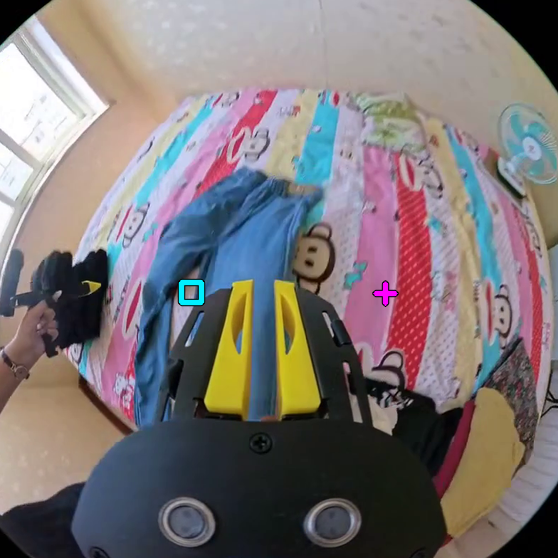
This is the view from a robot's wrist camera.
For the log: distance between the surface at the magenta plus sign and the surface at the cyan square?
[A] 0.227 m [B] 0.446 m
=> [B] 0.446 m
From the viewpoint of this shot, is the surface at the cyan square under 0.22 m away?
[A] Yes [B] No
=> [B] No
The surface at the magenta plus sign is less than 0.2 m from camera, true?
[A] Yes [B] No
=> [B] No
